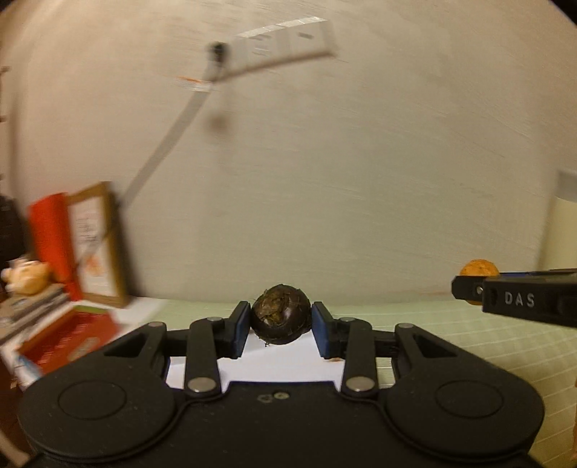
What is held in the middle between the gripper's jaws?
It is a dark brown round fruit.
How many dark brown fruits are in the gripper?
Just one.
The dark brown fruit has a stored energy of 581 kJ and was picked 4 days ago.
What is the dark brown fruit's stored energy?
The dark brown fruit's stored energy is 581 kJ.
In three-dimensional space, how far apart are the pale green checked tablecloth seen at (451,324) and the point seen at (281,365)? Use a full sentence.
The distance of the pale green checked tablecloth seen at (451,324) from the point seen at (281,365) is about 0.291m.
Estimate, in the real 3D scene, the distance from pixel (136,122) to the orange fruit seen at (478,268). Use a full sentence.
The distance from pixel (136,122) to the orange fruit seen at (478,268) is 0.706m.
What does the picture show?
A black gripper holds a dark brown round fruit over a table with a pale green checked cloth, in front of a plain pale wall, with blurred objects at the left and part of another black device at the right.
